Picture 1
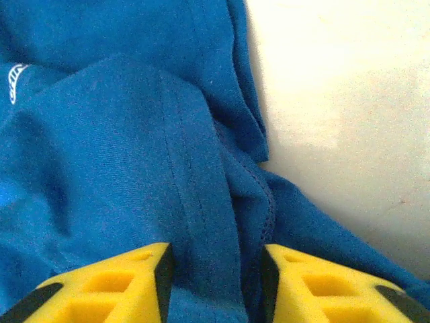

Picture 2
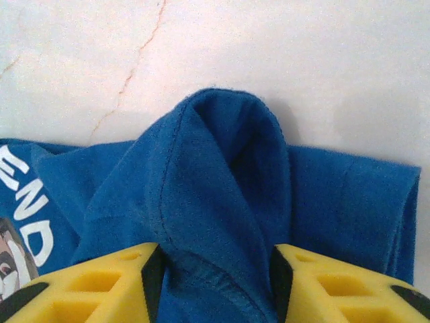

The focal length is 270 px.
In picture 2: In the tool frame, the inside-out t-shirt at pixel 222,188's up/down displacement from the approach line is 3 centimetres up.
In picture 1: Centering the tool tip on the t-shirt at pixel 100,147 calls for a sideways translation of 5 centimetres to the left.
